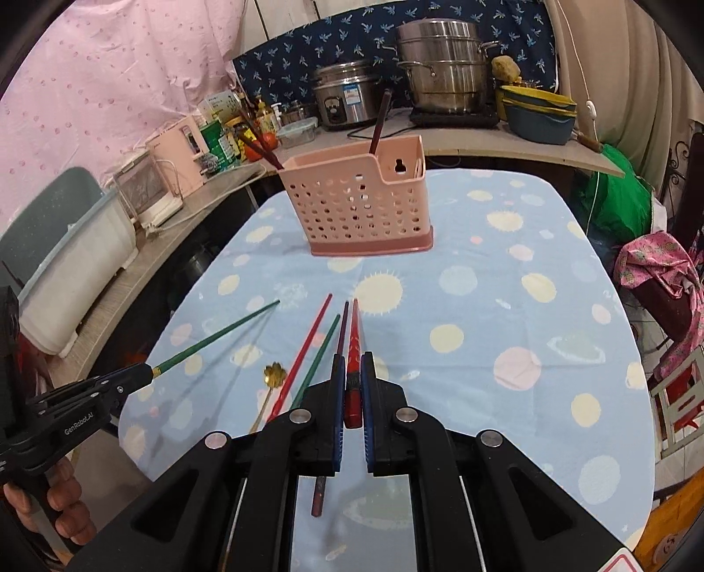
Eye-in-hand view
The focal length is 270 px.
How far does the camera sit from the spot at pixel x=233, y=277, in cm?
43.7 centimeters.

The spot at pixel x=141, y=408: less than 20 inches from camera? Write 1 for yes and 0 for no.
1

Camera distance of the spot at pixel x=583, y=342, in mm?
208 millimeters.

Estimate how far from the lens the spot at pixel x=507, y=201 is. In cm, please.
40.5 centimeters.

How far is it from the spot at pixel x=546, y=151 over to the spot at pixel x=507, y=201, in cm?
31.0 centimeters.

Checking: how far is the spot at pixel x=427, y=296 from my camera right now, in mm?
307 millimeters.

